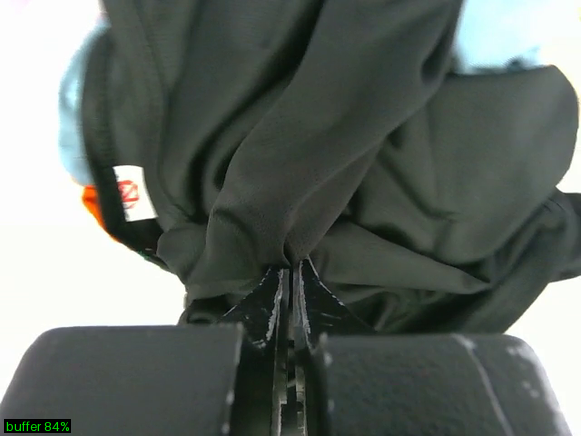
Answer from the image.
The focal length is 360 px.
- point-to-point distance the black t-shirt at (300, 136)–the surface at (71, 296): 0.221 meters
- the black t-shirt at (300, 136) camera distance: 0.131 meters
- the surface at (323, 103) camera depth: 0.131 meters
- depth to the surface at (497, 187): 0.162 meters
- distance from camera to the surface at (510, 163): 0.160 meters
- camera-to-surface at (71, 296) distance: 0.253 meters
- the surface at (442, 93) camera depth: 0.152 meters
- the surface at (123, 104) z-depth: 0.158 meters
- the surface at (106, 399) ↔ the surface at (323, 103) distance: 0.119 meters
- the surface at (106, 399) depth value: 0.030 meters
